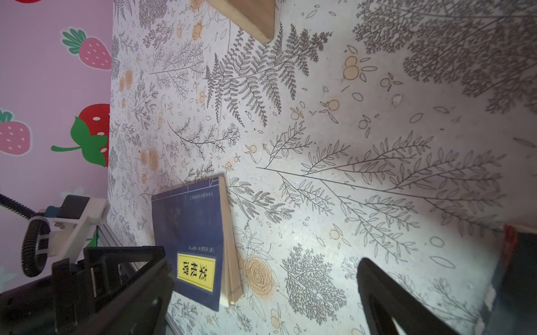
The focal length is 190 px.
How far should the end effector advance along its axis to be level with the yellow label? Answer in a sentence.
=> Moving straight along its axis, the tool tip reaches the level of the yellow label after 9.8 cm.
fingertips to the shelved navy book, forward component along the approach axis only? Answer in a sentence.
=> Moving straight along its axis, the tool tip reaches the level of the shelved navy book after 12.7 cm.
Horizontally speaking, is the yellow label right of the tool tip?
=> nope
